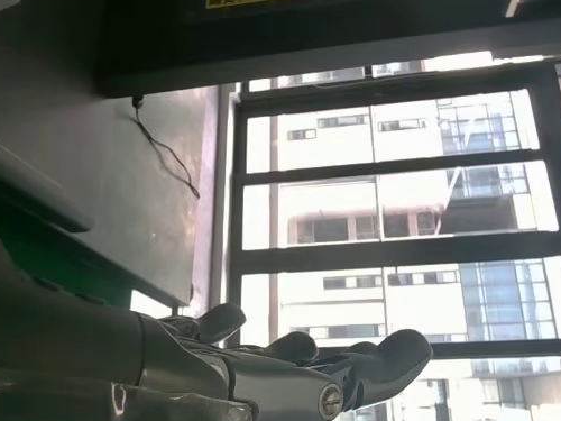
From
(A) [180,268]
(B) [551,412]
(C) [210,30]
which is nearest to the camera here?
(C) [210,30]

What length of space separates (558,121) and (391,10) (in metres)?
2.90

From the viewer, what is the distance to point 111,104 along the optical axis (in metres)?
0.53

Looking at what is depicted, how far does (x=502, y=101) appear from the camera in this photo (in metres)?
3.01

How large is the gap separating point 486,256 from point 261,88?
6.252ft

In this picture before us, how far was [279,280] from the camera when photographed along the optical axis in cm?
301.6

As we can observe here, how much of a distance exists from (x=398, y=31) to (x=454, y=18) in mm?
54

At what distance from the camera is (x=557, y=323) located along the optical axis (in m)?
2.51

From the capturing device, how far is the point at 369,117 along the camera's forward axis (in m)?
3.21

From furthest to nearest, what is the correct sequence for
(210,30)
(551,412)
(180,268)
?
1. (551,412)
2. (180,268)
3. (210,30)

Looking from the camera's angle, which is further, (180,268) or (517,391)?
(517,391)

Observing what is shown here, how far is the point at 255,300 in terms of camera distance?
3.02 metres

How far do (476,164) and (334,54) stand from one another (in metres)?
2.71

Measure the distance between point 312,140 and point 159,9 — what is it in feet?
9.16

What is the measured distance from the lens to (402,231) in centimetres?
290.6

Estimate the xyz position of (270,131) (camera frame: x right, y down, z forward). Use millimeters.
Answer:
(-62, -543, 3369)

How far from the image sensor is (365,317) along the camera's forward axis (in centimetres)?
281.7

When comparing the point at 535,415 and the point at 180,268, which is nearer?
the point at 180,268

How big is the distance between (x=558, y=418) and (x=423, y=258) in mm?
1059

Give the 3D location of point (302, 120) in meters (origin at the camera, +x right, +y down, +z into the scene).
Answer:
(0.154, -0.616, 3.332)

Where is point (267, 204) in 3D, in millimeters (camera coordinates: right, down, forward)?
(-81, -36, 3192)

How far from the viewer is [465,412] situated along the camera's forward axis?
249.9cm

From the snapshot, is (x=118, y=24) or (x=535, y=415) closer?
(x=118, y=24)
